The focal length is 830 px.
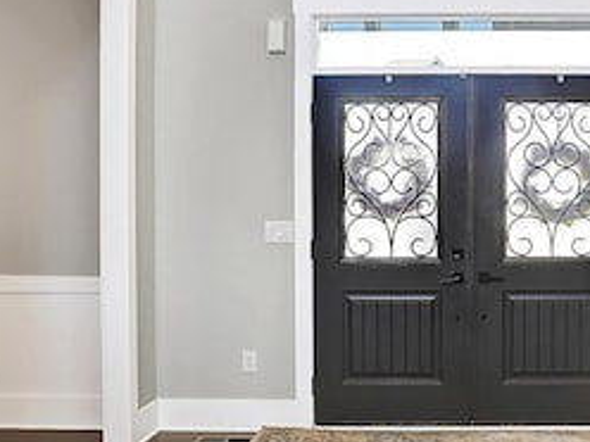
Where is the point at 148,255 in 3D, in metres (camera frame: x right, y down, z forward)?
(-0.77, 0.18, 4.83)

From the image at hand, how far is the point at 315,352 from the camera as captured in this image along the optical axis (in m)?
4.77

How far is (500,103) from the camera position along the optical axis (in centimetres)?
449

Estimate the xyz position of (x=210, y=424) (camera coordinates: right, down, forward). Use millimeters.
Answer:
(-441, 1133, 4889)

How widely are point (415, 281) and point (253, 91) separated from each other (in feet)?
4.62

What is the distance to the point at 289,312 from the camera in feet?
15.8

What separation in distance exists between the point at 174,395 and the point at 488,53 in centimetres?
261

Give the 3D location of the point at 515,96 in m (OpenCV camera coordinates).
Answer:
(1.22, -0.70, 4.46)

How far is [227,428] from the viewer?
191 inches

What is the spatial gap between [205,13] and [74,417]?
2.40 m

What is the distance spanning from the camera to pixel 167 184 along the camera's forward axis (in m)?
4.89

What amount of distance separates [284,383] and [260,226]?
35.3 inches

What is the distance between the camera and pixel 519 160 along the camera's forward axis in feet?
14.7

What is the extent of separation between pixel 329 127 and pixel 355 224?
57 centimetres

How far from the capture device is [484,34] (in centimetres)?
450

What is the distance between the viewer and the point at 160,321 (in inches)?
195

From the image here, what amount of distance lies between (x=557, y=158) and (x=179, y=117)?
84.2 inches

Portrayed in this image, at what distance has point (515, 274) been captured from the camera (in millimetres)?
4498
